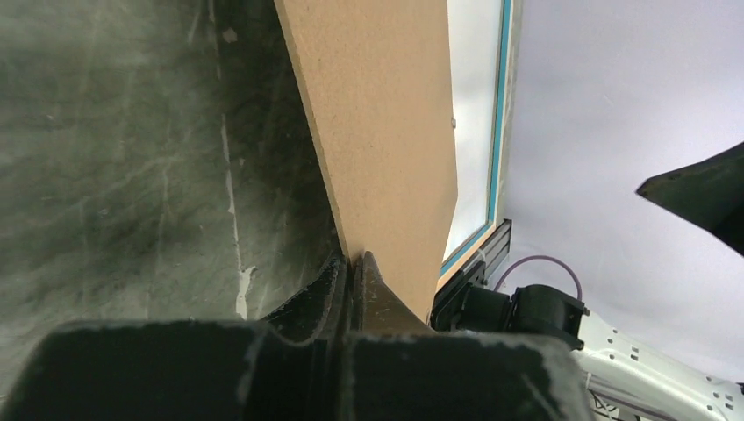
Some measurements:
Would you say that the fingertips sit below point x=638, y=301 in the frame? no
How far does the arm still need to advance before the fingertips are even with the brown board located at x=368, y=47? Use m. 0.069 meters
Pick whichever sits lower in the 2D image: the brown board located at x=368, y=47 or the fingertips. the fingertips
